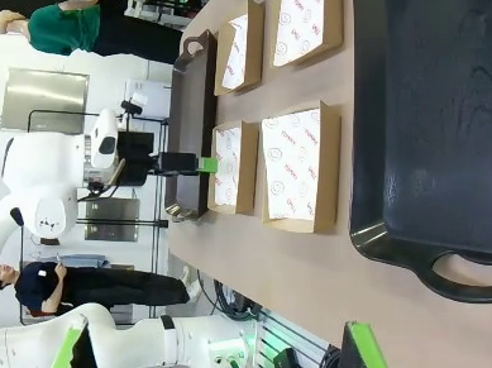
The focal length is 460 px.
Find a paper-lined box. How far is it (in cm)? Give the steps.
Location: (235, 139)
Opposite edges: (230, 213), (236, 122)
Apparent span = √((236 − 230)² + (213 − 122)²) = 91 px
Actual span ≈ 14.6 cm
Depth = focal length × actual span / apparent span = 460 × 14.6 / 91 = 73.8 cm
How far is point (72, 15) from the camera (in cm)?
250.6
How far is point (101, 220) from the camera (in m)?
4.240
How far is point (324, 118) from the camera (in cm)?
48.0
